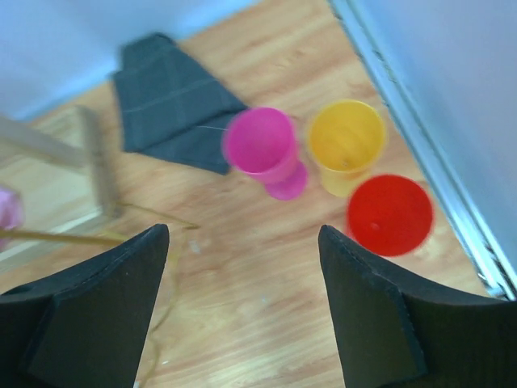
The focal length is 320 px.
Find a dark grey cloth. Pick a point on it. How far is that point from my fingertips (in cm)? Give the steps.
Where the fingertips would meet: at (242, 233), depth ≈ 14.9 cm
Dark grey cloth: at (176, 109), depth ≈ 56.6 cm
Forward = object depth − fingertip depth = 56.6 − 14.9 = 41.7 cm
Right of the fingertips ≈ -13.7 cm
Down from the fingertips ≈ -16.8 cm
Straight-line distance = √(forward² + right² + down²) = √(41.7² + (-13.7)² + (-16.8)²) = 47.0 cm
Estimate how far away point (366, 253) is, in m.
0.11
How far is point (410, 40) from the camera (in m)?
0.46
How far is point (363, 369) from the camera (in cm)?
9.2
